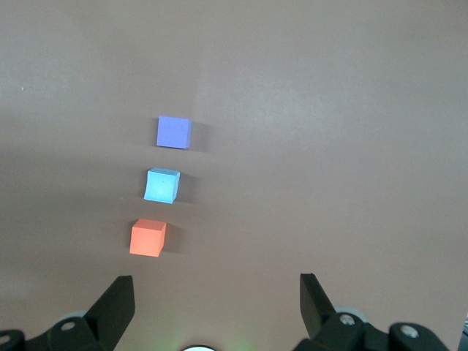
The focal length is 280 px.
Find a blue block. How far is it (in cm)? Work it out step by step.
Pixel: (163, 180)
Opposite edges: (159, 201), (164, 169)
Size in pixels = sqrt((164 - 159)^2 + (201 - 169)^2) = 32 px
Physical size ≈ 6.8 cm
Distance = focal length * physical size / size in pixels = 280 * 6.8 / 32 = 59.5 cm
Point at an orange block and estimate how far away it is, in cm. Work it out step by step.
Pixel: (148, 233)
Opposite edges: (145, 254), (150, 220)
Size in pixels = sqrt((150 - 145)^2 + (254 - 220)^2) = 34 px
Physical size ≈ 7.8 cm
Distance = focal length * physical size / size in pixels = 280 * 7.8 / 34 = 64.2 cm
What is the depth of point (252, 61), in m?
0.605
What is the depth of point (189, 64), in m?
0.602
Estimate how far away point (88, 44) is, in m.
0.589
